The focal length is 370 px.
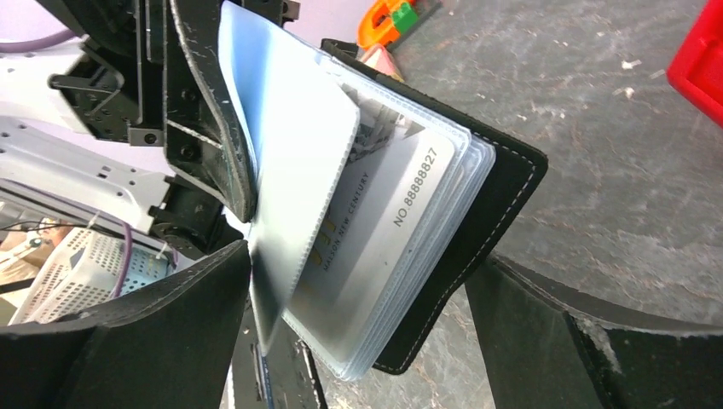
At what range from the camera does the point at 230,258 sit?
0.124 meters

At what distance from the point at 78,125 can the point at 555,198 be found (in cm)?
37.3

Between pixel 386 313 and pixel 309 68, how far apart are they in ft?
0.256

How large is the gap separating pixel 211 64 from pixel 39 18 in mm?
615

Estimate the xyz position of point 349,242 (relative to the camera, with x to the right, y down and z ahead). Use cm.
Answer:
(-0.3, 1.1, 11.2)

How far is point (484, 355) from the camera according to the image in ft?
0.405

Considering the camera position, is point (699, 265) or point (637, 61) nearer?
point (699, 265)

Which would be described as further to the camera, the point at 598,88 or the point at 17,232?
the point at 17,232

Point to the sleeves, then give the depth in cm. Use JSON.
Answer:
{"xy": [475, 151], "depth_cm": 9.1}

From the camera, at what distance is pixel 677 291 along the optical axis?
0.181m

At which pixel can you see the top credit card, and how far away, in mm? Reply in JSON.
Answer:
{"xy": [384, 231], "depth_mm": 103}

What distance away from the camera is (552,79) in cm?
30.0

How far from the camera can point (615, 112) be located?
9.76 inches

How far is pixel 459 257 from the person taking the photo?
10.8cm

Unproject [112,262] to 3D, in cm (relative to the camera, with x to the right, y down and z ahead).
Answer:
(-49.8, 11.5, 73.8)

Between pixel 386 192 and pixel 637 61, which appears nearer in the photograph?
pixel 386 192

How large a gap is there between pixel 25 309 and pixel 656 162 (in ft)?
3.625

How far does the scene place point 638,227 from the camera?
20.7 cm

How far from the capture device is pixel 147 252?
0.798m
